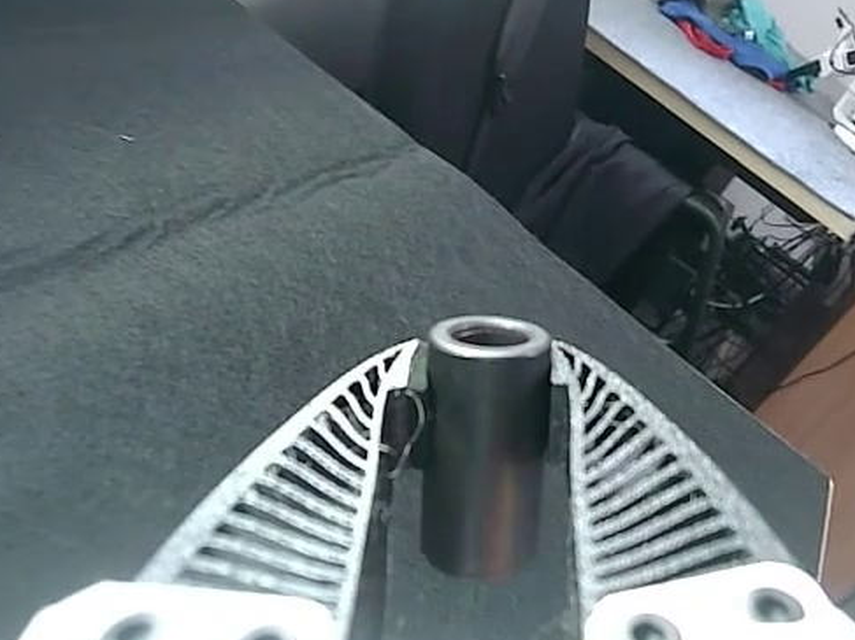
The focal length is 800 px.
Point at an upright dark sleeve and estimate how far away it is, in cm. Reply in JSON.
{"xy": [485, 440], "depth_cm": 11.9}
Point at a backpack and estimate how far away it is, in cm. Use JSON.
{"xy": [488, 2], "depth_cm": 60.8}
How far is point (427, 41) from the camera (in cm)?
58.8
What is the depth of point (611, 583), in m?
0.08
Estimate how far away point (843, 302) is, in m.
1.01
